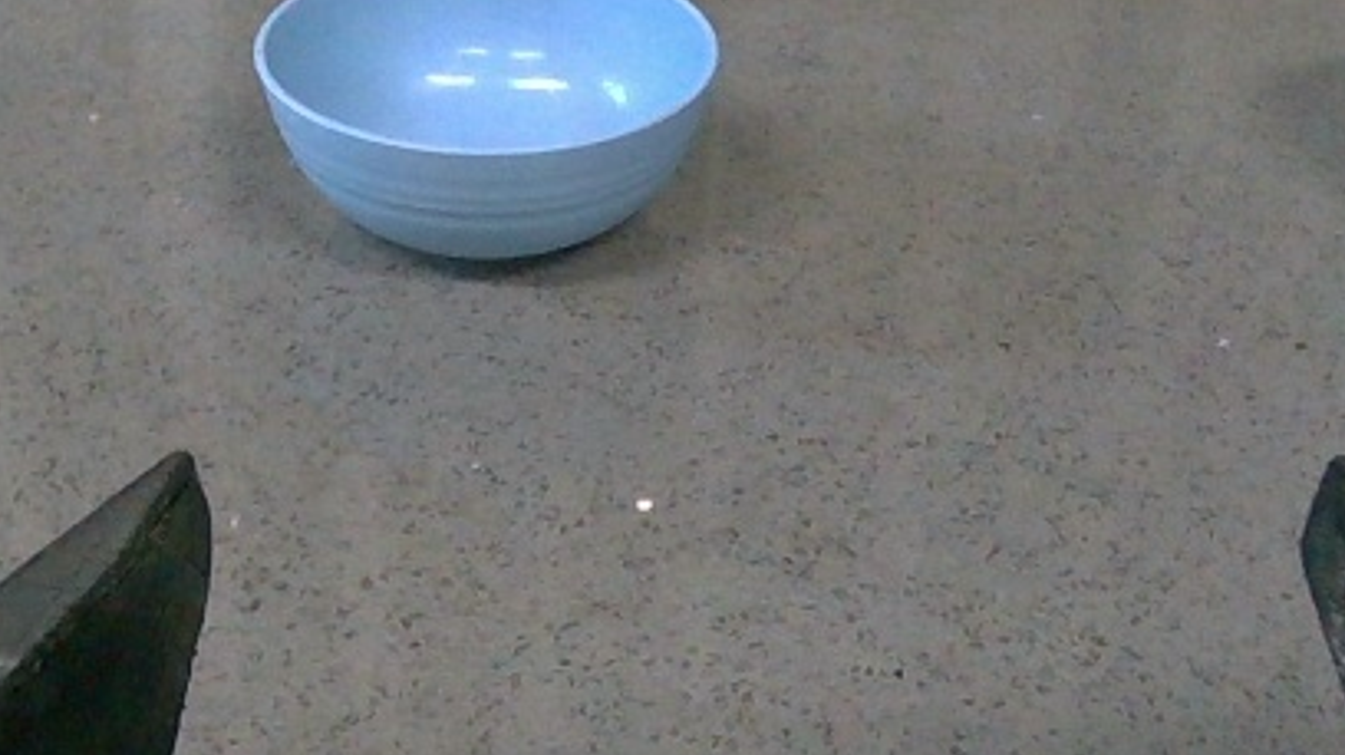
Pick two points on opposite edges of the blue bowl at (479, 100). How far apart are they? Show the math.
Real span ≈ 11.4 cm
Edges: (271, 105), (703, 105)
Span in pixels = 703 - 271 = 432 px
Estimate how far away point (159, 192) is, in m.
0.41
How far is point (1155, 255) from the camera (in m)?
0.40
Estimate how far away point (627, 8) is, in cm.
42.5
